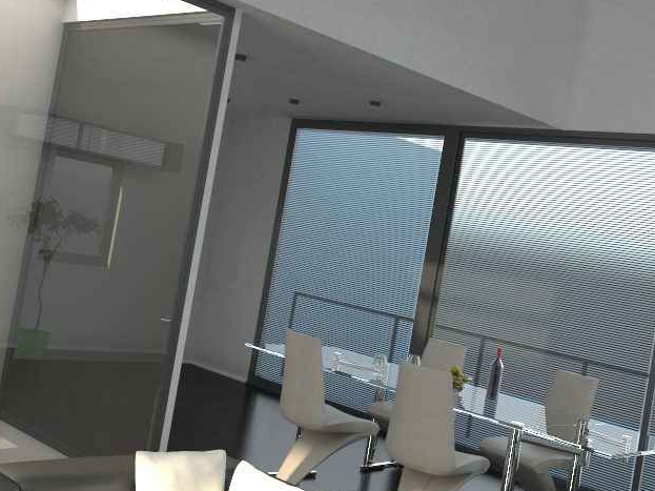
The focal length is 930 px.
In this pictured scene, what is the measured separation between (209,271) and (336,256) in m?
1.79

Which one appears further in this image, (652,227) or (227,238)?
(227,238)

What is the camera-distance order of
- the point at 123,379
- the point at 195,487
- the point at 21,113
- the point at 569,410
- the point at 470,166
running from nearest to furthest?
1. the point at 195,487
2. the point at 21,113
3. the point at 123,379
4. the point at 569,410
5. the point at 470,166

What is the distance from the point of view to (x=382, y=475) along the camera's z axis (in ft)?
21.5

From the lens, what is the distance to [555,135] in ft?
24.2

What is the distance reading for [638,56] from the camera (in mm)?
6989

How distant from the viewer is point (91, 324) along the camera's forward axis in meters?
4.59

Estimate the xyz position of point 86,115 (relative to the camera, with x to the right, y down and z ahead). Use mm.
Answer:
(-1158, -627, 4410)

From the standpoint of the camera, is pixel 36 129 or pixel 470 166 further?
pixel 470 166

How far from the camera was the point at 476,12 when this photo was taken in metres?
6.34

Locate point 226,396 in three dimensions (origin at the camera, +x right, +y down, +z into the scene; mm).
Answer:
(-912, 1361, 8428)

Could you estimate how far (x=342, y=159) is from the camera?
349 inches

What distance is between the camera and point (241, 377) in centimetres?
944

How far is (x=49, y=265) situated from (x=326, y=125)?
16.4 ft

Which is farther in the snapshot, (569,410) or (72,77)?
(569,410)

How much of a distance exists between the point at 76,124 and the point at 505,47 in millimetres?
3446

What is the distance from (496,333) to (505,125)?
66.0 inches

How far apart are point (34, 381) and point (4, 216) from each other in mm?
813

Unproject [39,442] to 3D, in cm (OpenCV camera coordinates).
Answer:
(-139, 94, 446)

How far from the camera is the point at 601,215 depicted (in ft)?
23.2

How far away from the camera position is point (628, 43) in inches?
278

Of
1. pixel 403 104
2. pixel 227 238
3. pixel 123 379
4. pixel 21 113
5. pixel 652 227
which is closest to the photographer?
pixel 21 113

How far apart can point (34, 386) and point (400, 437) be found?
6.55ft
